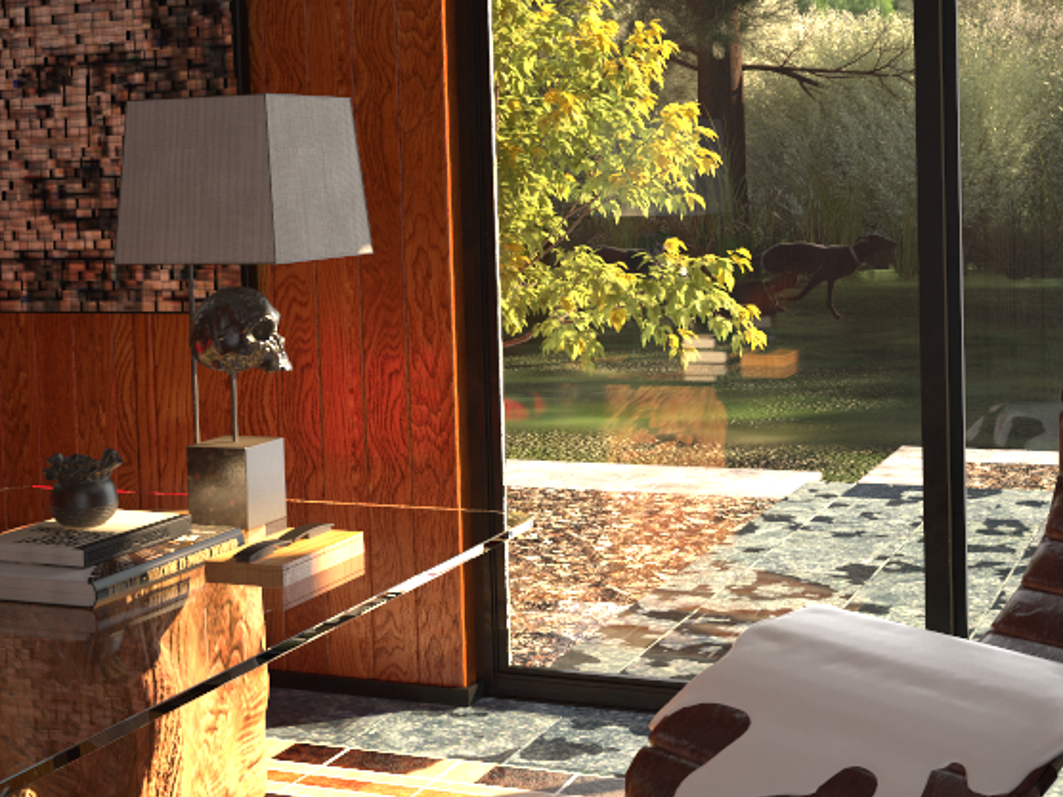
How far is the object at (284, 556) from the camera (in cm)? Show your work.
Opposite edges: (219, 582), (358, 531)
Real size ≈ 22.6 cm
Size in the image = √((358 - 219)² + (582 - 531)²) = 148 px
Focal length ≈ 1700 px
Depth = focal length · real size / size in the image = 1700 · 22.6 / 148 = 259.6 cm
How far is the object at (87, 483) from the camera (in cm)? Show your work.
Opposite edges: (46, 463), (122, 463)
Real size ≈ 11.6 cm
Size in the image = 122 - 46 = 76 px
Depth = focal length · real size / size in the image = 1700 · 11.6 / 76 = 259.5 cm
